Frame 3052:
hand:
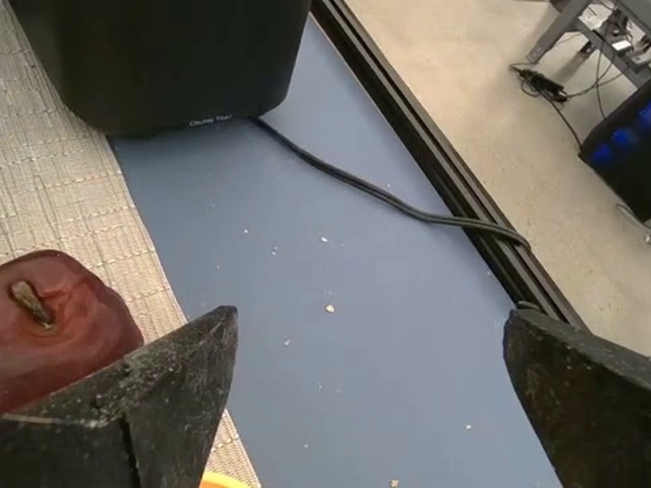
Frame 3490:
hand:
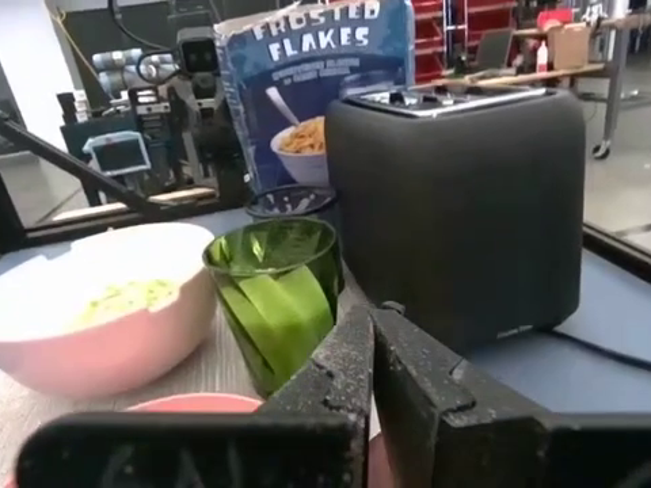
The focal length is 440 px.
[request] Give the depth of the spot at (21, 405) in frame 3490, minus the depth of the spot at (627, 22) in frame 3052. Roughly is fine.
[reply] -180 centimeters
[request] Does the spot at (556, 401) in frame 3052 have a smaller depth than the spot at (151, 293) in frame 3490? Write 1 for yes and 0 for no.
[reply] 1
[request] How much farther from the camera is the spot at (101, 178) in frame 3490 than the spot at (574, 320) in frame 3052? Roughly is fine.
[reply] 38 centimeters
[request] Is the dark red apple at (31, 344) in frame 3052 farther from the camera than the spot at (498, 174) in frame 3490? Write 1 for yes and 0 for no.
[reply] 0
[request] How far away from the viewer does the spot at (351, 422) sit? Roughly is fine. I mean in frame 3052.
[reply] 23 centimeters
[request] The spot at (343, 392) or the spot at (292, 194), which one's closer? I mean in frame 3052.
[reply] the spot at (343, 392)
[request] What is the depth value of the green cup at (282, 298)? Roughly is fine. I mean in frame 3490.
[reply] 26 centimeters
